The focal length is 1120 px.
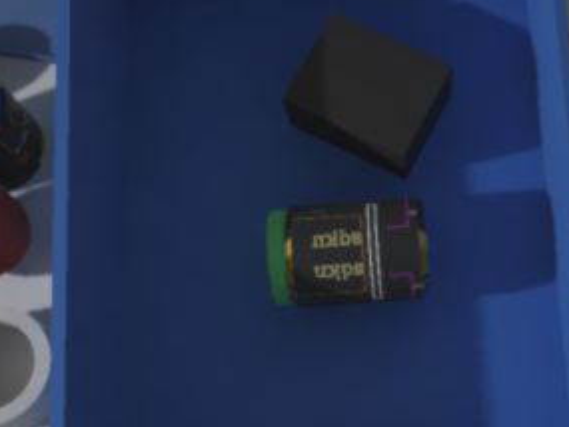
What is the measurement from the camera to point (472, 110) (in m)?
1.04

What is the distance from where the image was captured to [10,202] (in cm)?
101.4

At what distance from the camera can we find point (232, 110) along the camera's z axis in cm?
107.1

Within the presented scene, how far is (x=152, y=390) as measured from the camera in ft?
3.29

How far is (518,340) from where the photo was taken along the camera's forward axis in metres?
0.97

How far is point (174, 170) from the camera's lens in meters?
1.06
